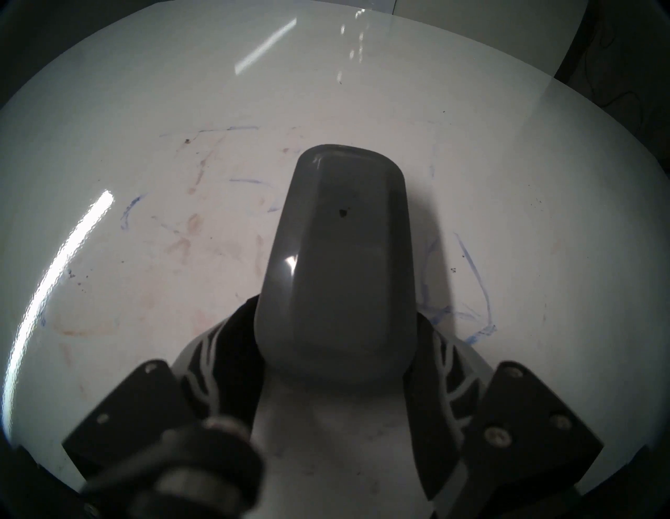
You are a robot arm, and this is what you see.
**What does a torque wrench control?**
How tightly a fastener is turned

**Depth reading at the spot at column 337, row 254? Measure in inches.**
3.9

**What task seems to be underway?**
Gripping a smooth grey object

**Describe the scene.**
A black two-fingered gripper reaches over a glossy white surface, with its fingers on either side of a smooth, rounded grey object. The surface has blue pen-like marks and faint reddish smudges, and bright light reflects off it. The edges of the view are dark.

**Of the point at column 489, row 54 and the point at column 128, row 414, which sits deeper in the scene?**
point at column 489, row 54

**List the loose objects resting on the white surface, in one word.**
Unknown

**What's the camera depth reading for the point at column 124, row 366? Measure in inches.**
3.5

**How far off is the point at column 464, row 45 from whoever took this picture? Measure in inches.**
16.0

